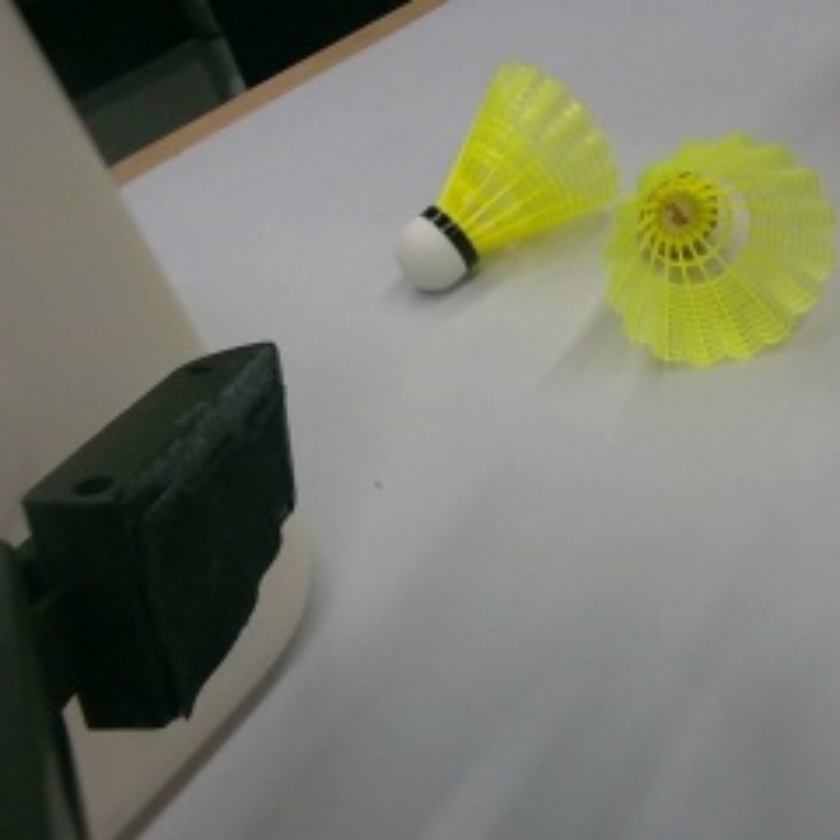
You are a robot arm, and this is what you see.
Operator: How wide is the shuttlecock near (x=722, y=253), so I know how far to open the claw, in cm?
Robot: around 6.1 cm
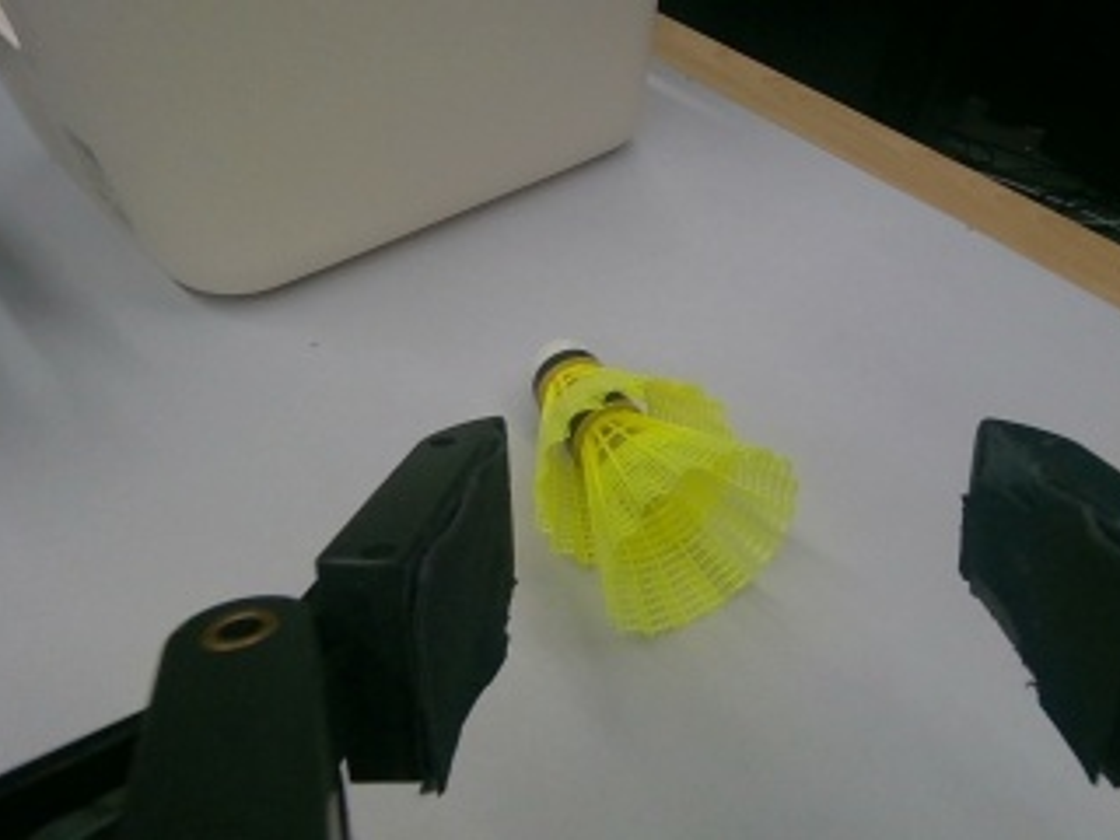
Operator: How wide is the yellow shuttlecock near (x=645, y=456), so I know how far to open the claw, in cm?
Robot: around 8.3 cm
